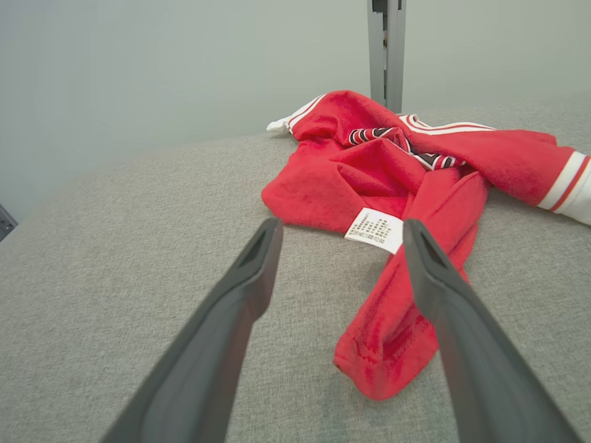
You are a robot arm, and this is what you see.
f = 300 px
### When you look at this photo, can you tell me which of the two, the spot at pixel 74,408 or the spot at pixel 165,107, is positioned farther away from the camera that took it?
spot at pixel 165,107

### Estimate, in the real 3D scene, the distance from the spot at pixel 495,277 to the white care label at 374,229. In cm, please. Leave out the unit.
9

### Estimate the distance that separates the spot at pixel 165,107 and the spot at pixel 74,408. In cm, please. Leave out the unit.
64

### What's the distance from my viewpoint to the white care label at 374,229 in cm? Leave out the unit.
16

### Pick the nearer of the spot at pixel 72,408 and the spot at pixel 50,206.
spot at pixel 72,408

